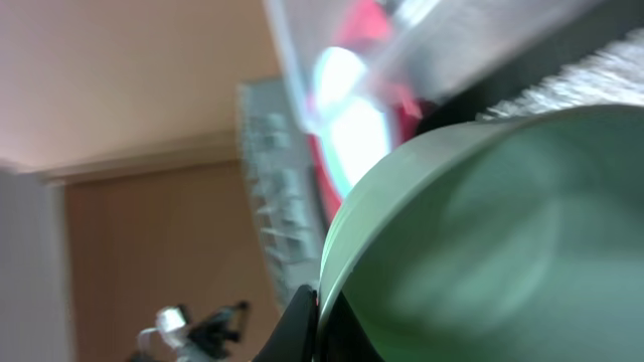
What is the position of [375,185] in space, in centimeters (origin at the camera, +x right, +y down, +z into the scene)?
(1.7, 0.2, 10.0)

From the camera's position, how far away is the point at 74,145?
0.841 m

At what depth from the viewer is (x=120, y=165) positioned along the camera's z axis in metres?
0.955

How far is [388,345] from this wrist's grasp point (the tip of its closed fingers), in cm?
6.3

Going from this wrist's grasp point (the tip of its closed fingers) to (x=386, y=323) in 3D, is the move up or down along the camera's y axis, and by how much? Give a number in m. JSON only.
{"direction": "down", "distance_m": 0.026}

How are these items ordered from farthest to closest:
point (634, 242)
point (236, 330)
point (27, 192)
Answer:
point (27, 192) > point (236, 330) > point (634, 242)

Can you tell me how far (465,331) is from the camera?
0.445ft

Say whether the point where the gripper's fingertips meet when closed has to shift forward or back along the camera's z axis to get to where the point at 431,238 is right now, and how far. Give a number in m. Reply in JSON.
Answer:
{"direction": "forward", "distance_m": 0.037}

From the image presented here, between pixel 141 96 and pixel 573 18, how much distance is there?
2.530 ft

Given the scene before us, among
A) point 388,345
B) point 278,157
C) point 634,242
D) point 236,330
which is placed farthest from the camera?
point 236,330

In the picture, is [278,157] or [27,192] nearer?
[278,157]

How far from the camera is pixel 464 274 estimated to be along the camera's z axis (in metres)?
0.134

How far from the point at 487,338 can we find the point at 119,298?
1001mm

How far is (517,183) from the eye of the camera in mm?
124

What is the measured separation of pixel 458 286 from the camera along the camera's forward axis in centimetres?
13.6

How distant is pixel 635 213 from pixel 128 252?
1048 mm

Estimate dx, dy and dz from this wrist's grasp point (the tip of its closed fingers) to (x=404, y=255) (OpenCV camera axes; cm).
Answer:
(3.4, -0.4, 3.6)

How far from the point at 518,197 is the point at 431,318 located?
0.062 meters

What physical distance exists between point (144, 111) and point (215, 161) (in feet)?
0.939

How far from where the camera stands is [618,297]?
0.368 ft

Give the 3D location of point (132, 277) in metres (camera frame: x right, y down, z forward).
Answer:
(-0.519, 0.270, 0.902)

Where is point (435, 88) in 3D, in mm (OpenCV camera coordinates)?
(84, -66, 236)

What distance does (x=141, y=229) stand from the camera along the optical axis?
936mm

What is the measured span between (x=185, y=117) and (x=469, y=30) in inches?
30.17

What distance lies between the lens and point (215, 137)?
3.188 feet

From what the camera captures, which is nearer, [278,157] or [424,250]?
[424,250]

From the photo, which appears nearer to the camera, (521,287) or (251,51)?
(521,287)
